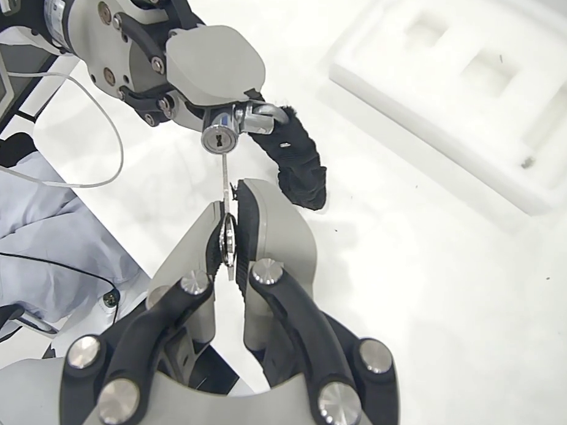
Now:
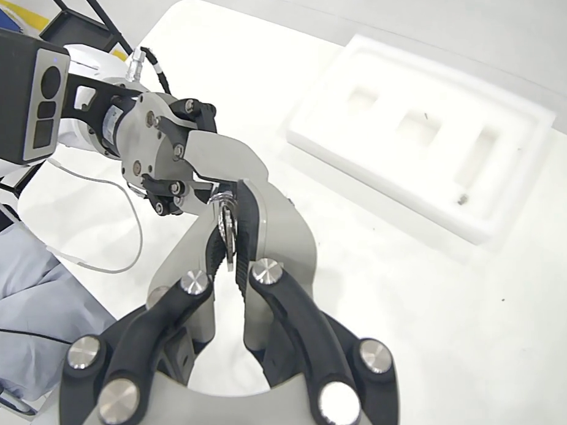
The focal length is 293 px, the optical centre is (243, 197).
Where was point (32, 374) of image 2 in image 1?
[52, 299]
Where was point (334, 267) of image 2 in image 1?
[365, 226]
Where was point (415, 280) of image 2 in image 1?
[454, 247]
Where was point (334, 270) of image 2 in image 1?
[365, 230]
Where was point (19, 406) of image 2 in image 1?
[41, 325]
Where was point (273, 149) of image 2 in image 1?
[311, 86]
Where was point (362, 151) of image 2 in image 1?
[418, 95]
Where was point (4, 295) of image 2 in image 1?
[24, 223]
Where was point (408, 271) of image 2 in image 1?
[449, 236]
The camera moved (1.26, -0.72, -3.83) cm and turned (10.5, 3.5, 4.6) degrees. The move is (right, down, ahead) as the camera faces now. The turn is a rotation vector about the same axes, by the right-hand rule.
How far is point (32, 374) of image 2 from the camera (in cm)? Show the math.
Match in image 1: (52, 299)
Lens distortion: too large to triangulate
Estimated depth ≈ 55.6 cm
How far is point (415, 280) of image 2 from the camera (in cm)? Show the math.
Match in image 1: (454, 247)
Lens distortion: too large to triangulate
Estimated depth ≈ 38.4 cm
